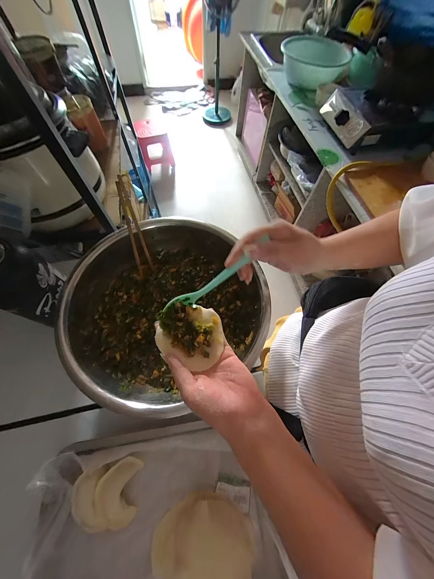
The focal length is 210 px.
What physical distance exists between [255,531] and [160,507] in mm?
151

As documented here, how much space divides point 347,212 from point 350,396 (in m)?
1.23

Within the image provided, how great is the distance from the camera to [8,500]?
1.693ft

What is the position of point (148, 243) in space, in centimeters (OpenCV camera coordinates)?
(-15.0, -10.0, 45.0)

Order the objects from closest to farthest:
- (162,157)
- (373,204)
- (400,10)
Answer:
(373,204) → (400,10) → (162,157)

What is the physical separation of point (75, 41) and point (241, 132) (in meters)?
1.47

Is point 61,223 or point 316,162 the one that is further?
point 316,162

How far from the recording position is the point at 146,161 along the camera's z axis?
166.8cm

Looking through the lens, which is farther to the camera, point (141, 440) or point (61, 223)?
point (61, 223)

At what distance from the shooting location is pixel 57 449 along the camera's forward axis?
642 mm

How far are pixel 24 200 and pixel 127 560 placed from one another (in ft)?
1.98

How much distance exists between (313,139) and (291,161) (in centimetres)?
21.0

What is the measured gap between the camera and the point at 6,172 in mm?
334

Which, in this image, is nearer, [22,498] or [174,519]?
[174,519]

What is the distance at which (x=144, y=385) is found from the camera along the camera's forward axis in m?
0.36

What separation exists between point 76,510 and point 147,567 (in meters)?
0.13

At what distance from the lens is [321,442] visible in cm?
24.0

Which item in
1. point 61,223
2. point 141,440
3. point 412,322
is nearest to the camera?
point 412,322

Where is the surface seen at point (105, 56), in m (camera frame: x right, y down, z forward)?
(-0.404, -0.843, 0.749)

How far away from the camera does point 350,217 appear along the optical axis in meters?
1.19

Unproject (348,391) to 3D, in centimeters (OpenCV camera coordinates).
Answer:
(14.9, 11.6, 23.4)

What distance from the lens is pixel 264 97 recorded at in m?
1.43

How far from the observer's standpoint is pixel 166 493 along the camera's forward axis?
13.02 inches
